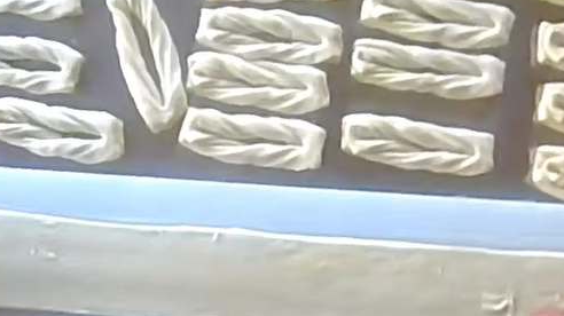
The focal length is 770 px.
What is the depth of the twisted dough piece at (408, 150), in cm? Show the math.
Opposite edges: (341, 133), (494, 160)
Physical size ≈ 11.8 cm
Size in the image = √((494 − 341)² + (160 − 133)²) = 155 px
Distance from the camera = focal length × physical size ÷ size in the image = 770 × 11.8 ÷ 155 = 58.6 cm
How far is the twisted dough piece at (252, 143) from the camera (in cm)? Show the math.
Opposite edges: (178, 131), (323, 149)
Physical size ≈ 11.1 cm
Size in the image = √((323 − 178)² + (149 − 131)²) = 146 px
Distance from the camera = focal length × physical size ÷ size in the image = 770 × 11.1 ÷ 146 = 58.5 cm
